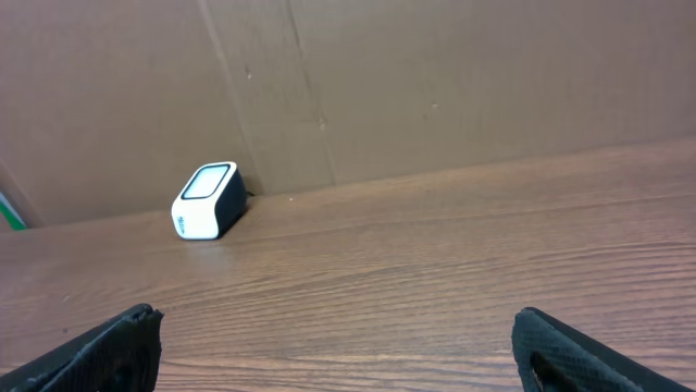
Question: Give me the range from the camera to the spot at 353,323. Roughly is fine.
Answer: 34 cm

Question: Find the distance between the spot at 569,198 and the camera. Roughly is fine.
Answer: 45 cm

Question: How far apart, point to point, are the spot at 174,48 and the spot at 455,282? Roughly is fine.
Answer: 58 cm

Question: Distance of the spot at 219,21 from the lens? Roughly is fine.
Answer: 56 cm

Question: What's the camera depth reading for the spot at 418,126? Roughly is fine.
Answer: 58 cm

